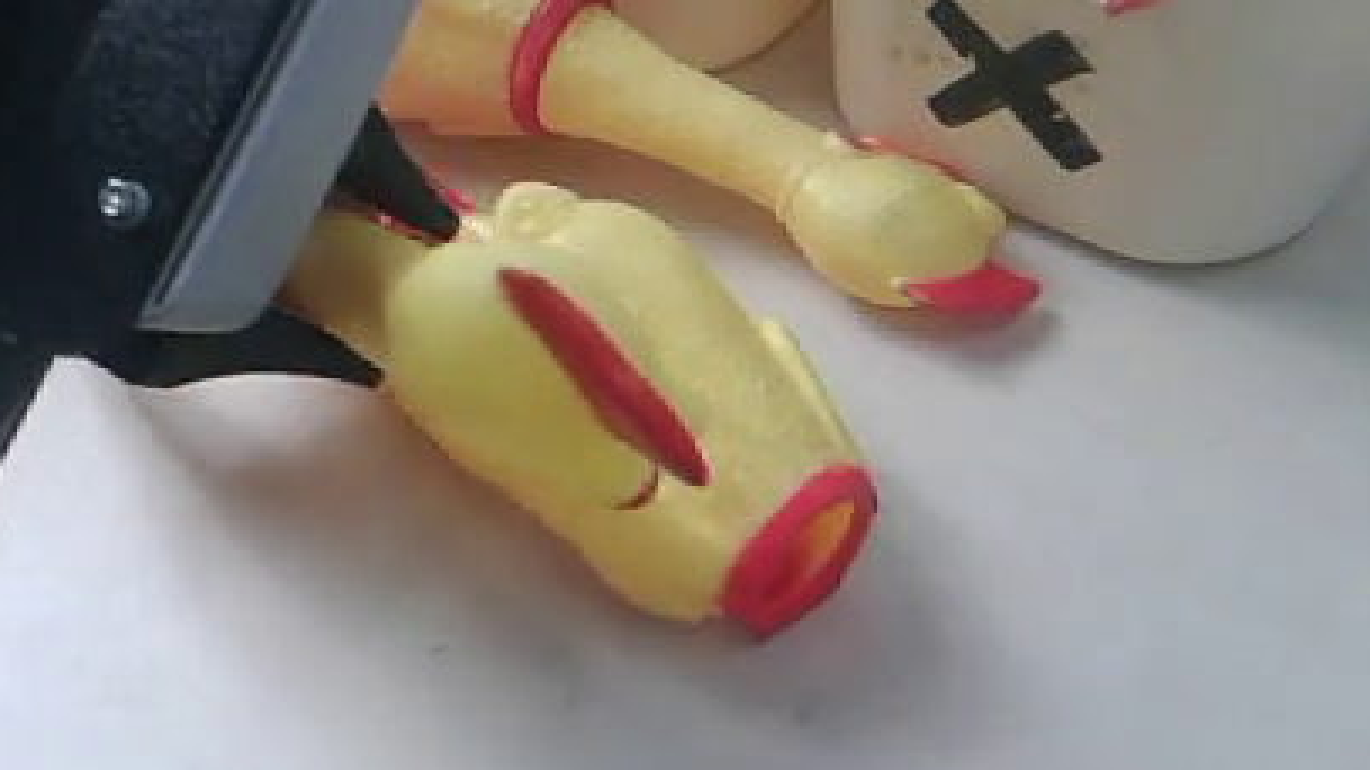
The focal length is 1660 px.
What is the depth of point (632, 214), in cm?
42.8
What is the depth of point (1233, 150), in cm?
44.5
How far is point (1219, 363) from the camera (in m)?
0.467
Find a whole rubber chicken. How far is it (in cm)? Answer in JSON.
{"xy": [646, 417], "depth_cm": 38.2}
